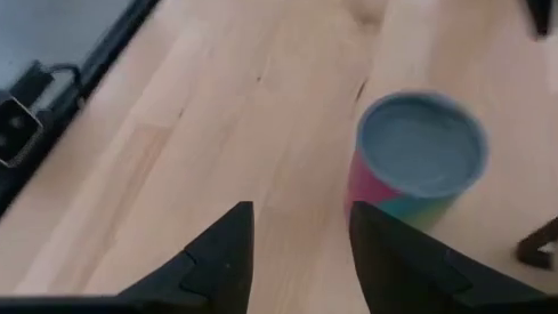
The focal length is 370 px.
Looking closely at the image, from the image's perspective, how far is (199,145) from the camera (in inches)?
11.34

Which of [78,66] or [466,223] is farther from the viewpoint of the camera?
[78,66]

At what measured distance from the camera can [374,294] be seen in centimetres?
8.8

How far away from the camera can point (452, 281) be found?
0.204ft

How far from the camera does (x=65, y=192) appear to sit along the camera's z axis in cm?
27.4

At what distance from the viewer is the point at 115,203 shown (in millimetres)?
265

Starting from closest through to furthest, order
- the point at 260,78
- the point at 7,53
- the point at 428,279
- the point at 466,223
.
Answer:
1. the point at 428,279
2. the point at 466,223
3. the point at 260,78
4. the point at 7,53

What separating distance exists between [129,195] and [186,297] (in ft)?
0.77

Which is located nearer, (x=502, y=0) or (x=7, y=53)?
(x=502, y=0)

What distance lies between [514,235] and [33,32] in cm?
196.3

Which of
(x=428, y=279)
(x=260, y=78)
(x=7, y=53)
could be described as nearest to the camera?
(x=428, y=279)

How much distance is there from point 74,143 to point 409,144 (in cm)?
25.7

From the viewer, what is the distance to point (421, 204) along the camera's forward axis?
18.2 cm

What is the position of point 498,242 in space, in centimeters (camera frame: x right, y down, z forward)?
(13.7, 5.4, 23.2)

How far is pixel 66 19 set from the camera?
5.422 ft

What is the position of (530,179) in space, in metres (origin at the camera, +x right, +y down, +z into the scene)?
(0.173, 0.016, 0.256)

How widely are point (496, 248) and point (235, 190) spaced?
0.567 ft

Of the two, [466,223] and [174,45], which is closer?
[466,223]

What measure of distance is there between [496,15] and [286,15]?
0.20 meters

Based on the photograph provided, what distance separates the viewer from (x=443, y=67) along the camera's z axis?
0.32 meters

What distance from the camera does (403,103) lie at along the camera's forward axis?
8.13 inches

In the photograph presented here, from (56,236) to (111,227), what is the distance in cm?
3.9

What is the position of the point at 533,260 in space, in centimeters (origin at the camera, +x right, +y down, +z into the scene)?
(15.1, 6.2, 22.1)
